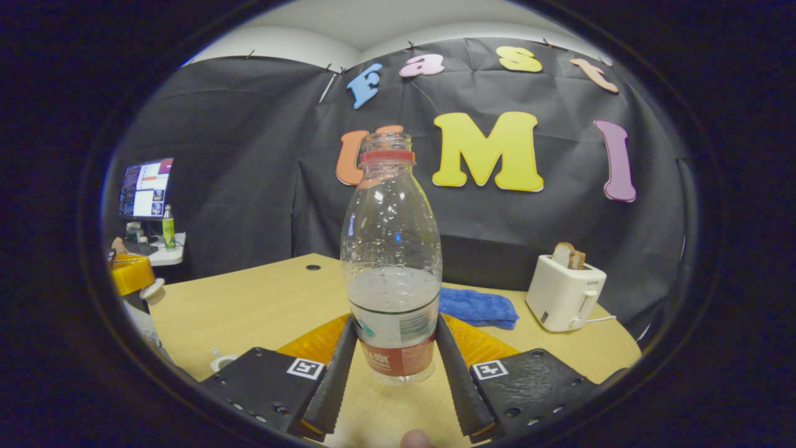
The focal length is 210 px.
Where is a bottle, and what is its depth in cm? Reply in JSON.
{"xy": [390, 249], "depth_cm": 10.5}
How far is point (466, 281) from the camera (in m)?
0.65
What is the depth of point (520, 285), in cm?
56.4
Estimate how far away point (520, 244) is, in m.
0.54
